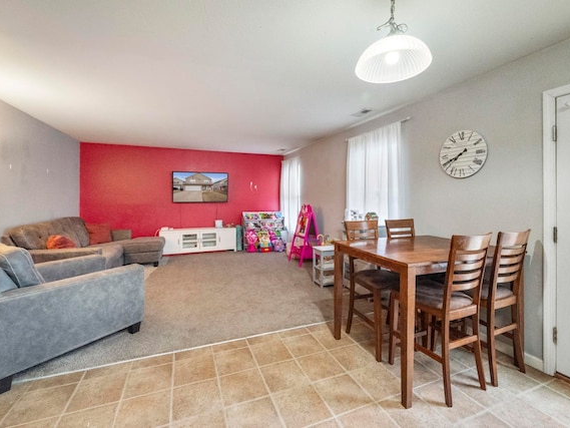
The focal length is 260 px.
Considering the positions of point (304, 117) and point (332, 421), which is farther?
point (304, 117)

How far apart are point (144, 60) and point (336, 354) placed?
2.85m

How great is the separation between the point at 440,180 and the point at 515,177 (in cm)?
65

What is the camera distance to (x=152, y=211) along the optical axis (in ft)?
18.9

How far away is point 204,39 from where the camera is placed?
6.09ft

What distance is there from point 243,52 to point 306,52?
485 mm

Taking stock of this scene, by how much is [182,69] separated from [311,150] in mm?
3358

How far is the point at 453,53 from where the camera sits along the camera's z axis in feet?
6.54

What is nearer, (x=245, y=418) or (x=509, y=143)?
(x=245, y=418)

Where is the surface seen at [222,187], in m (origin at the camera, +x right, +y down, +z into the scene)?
(-1.50, -0.63, 6.26)

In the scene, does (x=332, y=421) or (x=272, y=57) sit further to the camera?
(x=272, y=57)

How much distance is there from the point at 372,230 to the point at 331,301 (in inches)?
40.2

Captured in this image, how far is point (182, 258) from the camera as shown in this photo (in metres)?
5.32

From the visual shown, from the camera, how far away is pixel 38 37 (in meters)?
1.85

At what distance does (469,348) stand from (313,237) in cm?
327

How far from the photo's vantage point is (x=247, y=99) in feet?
9.79

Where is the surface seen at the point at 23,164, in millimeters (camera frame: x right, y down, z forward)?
(-3485, -655, 3454)

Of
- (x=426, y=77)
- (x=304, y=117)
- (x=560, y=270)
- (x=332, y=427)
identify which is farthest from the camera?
(x=304, y=117)

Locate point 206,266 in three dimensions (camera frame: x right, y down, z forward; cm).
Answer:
(-143, 95, 472)

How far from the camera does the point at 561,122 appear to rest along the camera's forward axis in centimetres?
181

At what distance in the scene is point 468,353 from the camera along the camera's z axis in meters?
2.10

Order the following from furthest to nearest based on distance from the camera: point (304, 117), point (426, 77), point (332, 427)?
1. point (304, 117)
2. point (426, 77)
3. point (332, 427)

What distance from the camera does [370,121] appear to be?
369 cm
